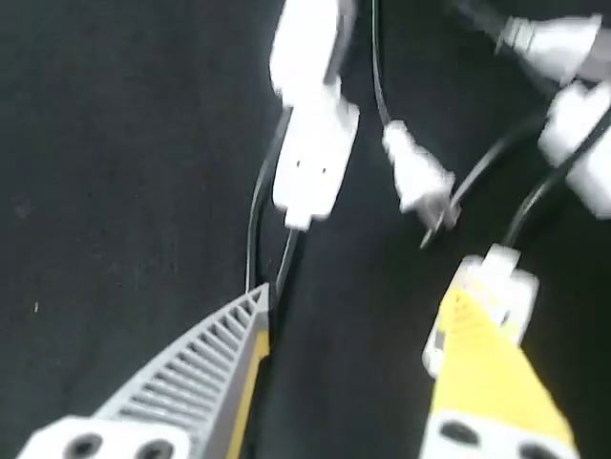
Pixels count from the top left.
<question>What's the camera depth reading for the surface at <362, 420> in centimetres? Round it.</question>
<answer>19 centimetres</answer>
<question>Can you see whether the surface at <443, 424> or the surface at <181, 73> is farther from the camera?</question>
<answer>the surface at <181, 73></answer>
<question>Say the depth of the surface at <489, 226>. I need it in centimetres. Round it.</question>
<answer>20 centimetres</answer>
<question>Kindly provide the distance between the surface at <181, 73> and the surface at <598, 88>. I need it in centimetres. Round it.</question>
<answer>20 centimetres</answer>
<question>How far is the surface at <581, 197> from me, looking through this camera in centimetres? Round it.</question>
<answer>20 centimetres</answer>
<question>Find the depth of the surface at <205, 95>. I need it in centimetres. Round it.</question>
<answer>21 centimetres</answer>
